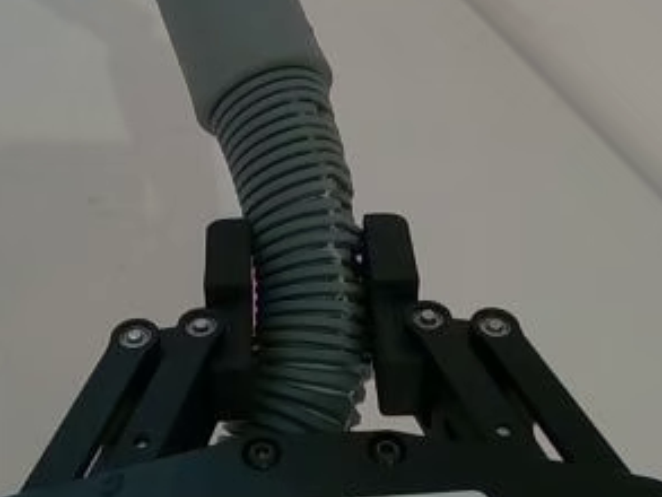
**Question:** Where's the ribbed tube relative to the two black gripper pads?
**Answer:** The ribbed tube is between the two black gripper pads.

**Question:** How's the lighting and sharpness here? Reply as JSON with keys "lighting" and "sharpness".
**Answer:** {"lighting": "dim", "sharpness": "slightly soft"}

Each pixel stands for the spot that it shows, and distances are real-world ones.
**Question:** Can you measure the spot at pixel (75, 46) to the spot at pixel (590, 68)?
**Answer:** I get 0.203 m.

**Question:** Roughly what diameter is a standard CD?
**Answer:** A standard CD is 120 mm across.

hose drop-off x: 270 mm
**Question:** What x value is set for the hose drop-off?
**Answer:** 270 mm

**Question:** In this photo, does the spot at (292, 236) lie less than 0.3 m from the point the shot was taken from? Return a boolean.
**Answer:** True

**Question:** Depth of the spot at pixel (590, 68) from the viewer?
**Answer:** It's roughly 0.357 m from the lens.

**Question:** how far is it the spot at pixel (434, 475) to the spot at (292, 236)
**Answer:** Just about 0.052 m.

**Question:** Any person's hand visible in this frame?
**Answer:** No, there's no hand in view.

